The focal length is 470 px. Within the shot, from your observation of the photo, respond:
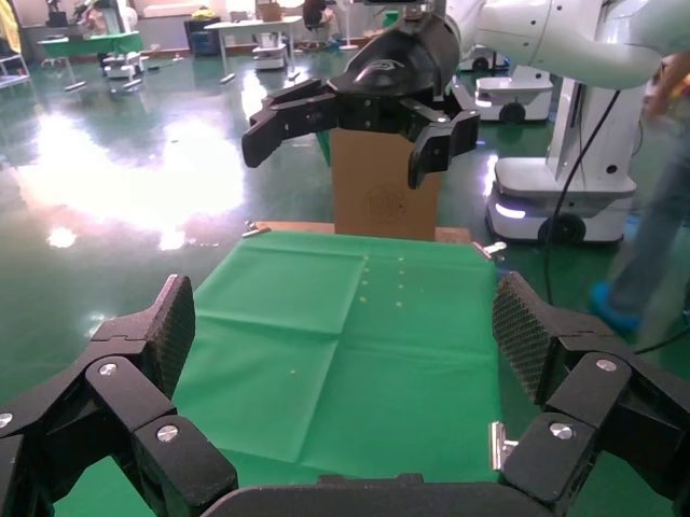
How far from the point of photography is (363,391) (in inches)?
28.42

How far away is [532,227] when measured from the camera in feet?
7.933

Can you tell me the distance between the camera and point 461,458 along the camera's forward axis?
2.051ft

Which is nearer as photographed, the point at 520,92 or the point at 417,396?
the point at 417,396

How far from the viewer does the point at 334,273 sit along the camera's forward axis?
39.35 inches

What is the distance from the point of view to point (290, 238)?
1123 mm

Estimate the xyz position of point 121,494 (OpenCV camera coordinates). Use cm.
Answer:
(-27.7, 29.4, 55.6)

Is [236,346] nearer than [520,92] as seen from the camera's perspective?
Yes

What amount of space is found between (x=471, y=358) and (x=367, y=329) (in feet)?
0.603

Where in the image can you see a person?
(658,232)

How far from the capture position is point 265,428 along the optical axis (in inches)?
25.88

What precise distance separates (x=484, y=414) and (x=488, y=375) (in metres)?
0.079

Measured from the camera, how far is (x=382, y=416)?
68.3 cm

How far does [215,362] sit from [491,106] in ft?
13.062

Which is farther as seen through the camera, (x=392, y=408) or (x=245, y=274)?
(x=245, y=274)

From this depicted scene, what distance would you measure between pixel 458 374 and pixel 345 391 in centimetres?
18.3

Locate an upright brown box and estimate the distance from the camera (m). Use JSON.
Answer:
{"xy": [388, 199], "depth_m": 1.806}

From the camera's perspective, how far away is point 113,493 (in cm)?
55.7

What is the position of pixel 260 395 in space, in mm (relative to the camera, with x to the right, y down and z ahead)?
(-130, 210, 705)
